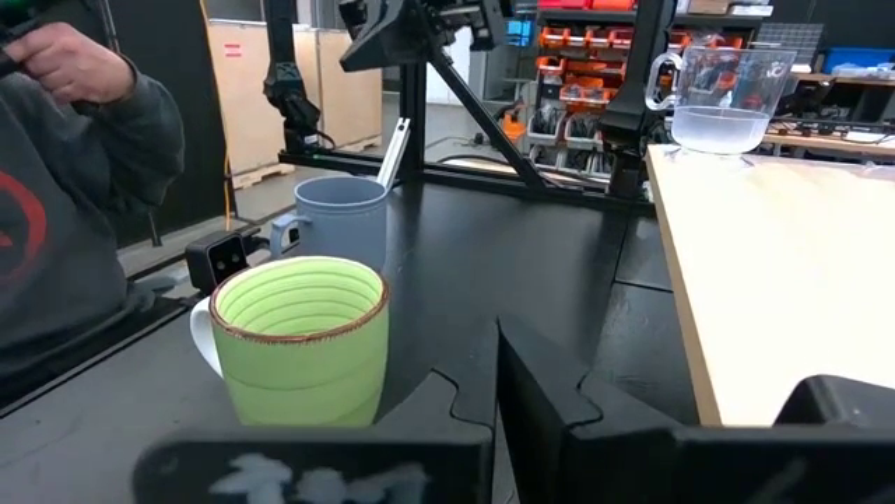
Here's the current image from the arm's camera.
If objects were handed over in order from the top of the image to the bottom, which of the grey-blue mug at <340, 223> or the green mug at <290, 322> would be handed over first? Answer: the grey-blue mug
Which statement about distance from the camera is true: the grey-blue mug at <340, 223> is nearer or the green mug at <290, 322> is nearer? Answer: the green mug is nearer
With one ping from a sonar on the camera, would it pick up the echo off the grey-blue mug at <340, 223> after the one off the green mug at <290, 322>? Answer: yes
